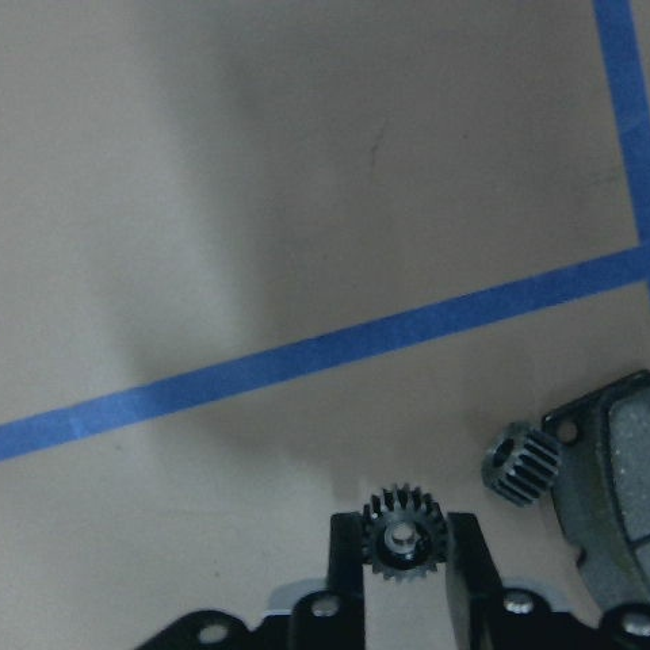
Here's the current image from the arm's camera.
Question: To aim the TCP right at the bearing gear at pixel 402,520, is that up or down in the image? Tell me briefly.
Answer: Up in the wrist-cam view.

Question: I'd like the distance from the camera to the bearing gear at pixel 402,520. Tell me briefly.
Answer: Looks like 15.0 centimetres.

